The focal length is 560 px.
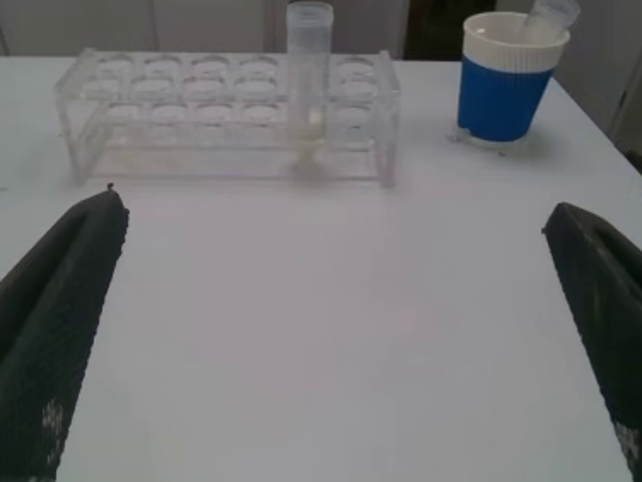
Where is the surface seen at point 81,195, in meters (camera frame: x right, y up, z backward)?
(-0.174, 0.033, -0.393)

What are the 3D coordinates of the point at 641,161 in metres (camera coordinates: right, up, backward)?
(1.000, 0.249, -1.785)

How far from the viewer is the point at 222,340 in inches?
11.62

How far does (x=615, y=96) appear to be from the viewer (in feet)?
5.12

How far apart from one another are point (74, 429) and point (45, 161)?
0.26m

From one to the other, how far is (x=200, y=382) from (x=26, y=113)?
0.35 metres

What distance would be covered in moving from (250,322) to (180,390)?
0.182ft

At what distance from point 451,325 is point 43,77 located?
47.8 centimetres

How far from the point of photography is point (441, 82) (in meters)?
0.57

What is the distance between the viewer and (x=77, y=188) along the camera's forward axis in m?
0.40

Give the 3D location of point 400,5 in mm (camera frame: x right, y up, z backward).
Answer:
(167, 497, -1183)

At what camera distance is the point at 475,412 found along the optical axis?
27.0cm

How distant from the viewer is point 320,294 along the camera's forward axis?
0.32 m

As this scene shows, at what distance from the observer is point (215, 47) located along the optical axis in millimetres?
1209

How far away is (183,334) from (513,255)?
210mm

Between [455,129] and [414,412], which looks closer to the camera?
[414,412]

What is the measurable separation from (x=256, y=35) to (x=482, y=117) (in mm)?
765

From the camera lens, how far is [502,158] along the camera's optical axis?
454mm

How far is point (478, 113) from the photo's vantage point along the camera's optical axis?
1.485 ft

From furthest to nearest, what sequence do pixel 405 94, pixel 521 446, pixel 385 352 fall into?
pixel 405 94 → pixel 385 352 → pixel 521 446

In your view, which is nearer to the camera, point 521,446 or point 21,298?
point 21,298

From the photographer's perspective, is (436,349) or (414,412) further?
(436,349)

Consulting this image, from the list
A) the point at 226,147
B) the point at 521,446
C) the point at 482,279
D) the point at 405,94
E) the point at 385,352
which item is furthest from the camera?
the point at 405,94
